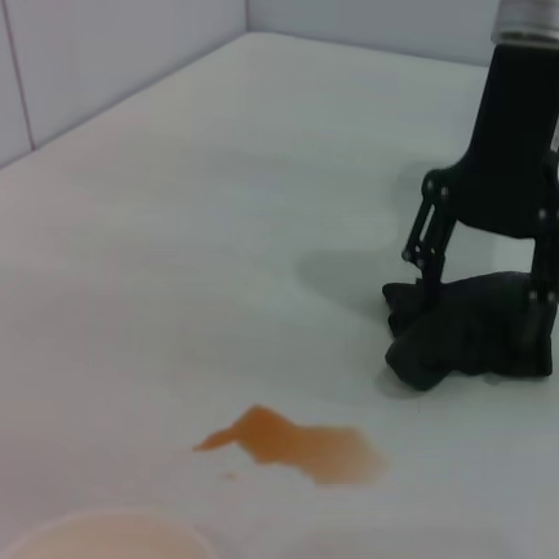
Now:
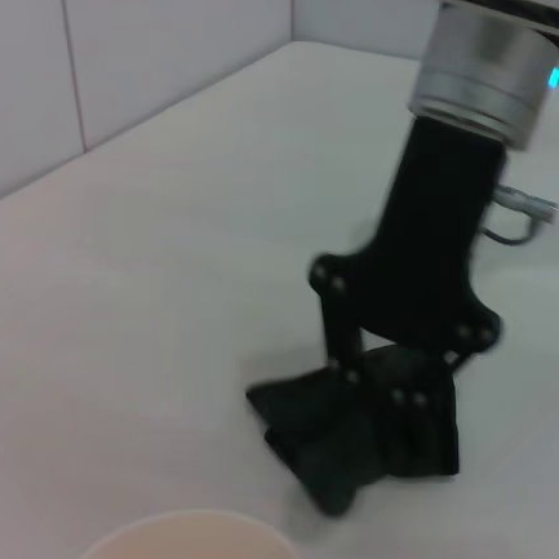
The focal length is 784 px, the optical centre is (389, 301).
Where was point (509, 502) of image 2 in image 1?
[444, 490]
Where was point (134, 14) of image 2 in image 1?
[80, 11]
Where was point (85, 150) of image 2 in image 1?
[35, 147]
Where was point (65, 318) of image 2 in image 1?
[7, 318]
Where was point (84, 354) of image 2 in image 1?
[25, 354]
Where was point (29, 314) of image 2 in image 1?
out of view
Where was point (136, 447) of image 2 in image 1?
[74, 446]
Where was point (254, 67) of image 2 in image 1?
[209, 61]
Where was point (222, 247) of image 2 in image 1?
[169, 243]
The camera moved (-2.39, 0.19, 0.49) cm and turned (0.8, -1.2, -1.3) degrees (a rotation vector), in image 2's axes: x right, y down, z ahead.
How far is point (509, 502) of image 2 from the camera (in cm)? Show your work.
Same point in image 1: (444, 490)
Lens distortion: small
Without the rotation = (444, 490) rotated by (-0.8, 1.2, 1.3) degrees = (456, 503)
Disparity in x = 456 - 509 = -53 px
Pixels from centre = 456 - 389 = 67 px
Depth = (focal length × move right - pixels from centre × move ahead) / disparity = (784 × (-2.39) - 67 × 0.49) / (-53) = (-1873.76 - 32.83) / (-53) = -1906.59 / (-53) = 36.0 cm
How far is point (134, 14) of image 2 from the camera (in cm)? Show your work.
Same point in image 1: (80, 11)
Lens distortion: small
Without the rotation = (80, 11) rotated by (-0.8, 1.2, 1.3) degrees = (107, 19)
Disparity in x = 107 - 134 = -27 px
Pixels from centre = 107 - 389 = -282 px
Depth = (focal length × move right - pixels from centre × move ahead) / disparity = (784 × (-2.39) - (-282) × 0.49) / (-27) = (-1873.76 - (-138.18)) / (-27) = -1735.58 / (-27) = 64.3 cm
